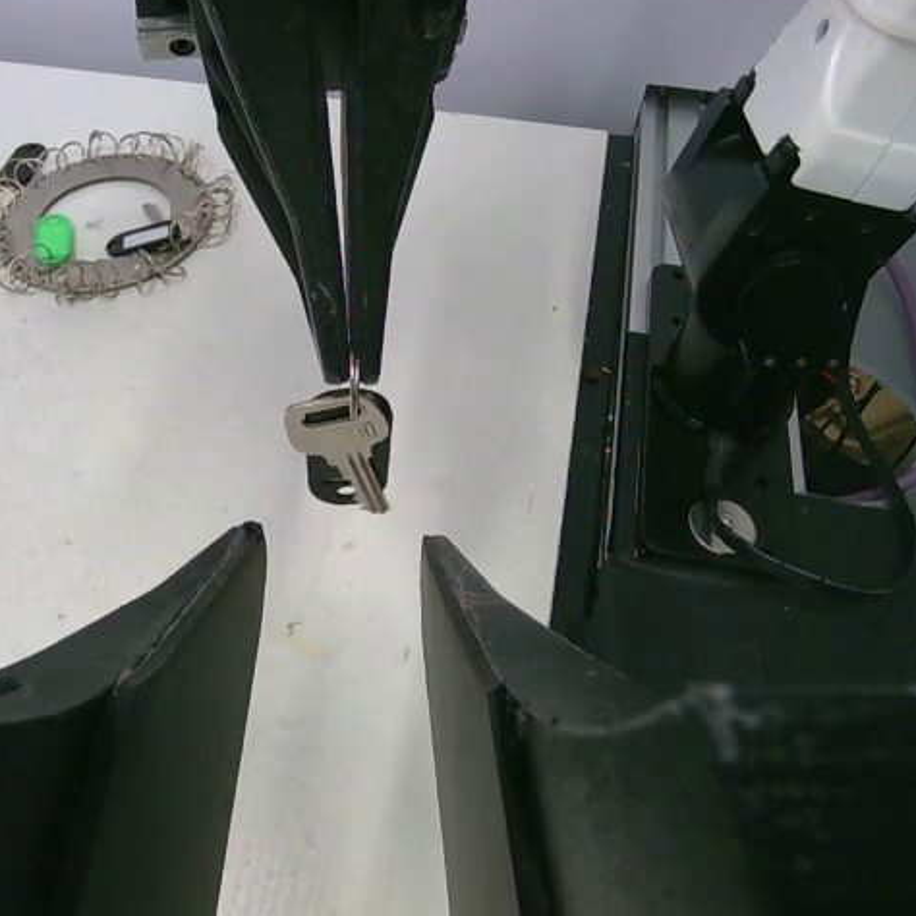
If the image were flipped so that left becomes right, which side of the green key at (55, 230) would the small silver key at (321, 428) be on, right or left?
left
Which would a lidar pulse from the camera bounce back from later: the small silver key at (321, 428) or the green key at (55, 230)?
the green key
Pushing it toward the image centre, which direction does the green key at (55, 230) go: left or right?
right
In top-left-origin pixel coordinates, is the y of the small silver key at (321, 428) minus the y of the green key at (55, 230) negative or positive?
positive
